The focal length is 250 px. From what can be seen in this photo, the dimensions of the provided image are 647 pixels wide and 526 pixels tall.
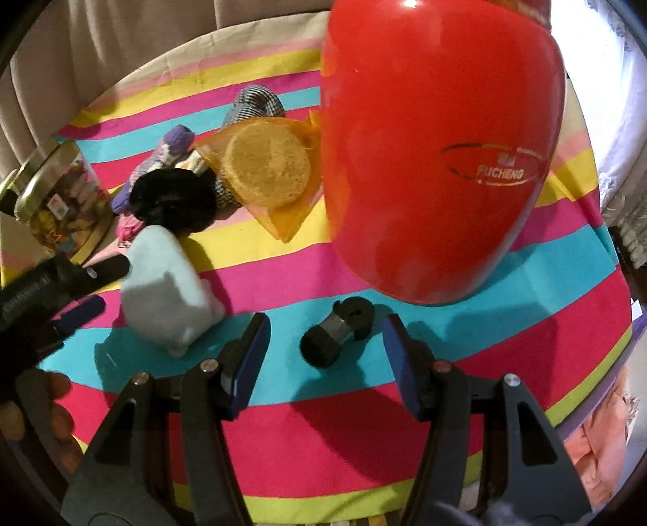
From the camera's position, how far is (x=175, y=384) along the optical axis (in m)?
0.068

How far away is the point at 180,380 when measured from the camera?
0.231ft

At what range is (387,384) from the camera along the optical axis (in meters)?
0.128

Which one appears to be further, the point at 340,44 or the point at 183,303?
the point at 183,303

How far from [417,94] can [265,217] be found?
15.9 cm

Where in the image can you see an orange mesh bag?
(267, 170)

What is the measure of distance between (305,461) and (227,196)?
0.215 m

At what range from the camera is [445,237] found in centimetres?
9.7

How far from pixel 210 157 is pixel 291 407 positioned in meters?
0.188

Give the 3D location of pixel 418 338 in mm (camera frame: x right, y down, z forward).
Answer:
(57, 54, 141)

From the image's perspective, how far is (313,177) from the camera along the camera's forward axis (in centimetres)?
21.5

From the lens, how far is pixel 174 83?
1.083 ft

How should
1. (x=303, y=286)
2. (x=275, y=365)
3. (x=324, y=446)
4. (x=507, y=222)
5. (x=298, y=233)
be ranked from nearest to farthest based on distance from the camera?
(x=507, y=222) → (x=324, y=446) → (x=275, y=365) → (x=303, y=286) → (x=298, y=233)

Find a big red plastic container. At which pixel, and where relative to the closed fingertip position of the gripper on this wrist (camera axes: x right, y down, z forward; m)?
[441,150], offset (0.036, -0.069, -0.059)

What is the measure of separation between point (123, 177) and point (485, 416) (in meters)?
0.523

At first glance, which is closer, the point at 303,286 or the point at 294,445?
the point at 294,445

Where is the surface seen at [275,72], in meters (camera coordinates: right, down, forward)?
(-0.095, -0.329, 0.363)

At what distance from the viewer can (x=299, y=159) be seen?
0.205 metres

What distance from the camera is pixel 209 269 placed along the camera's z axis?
0.188 meters
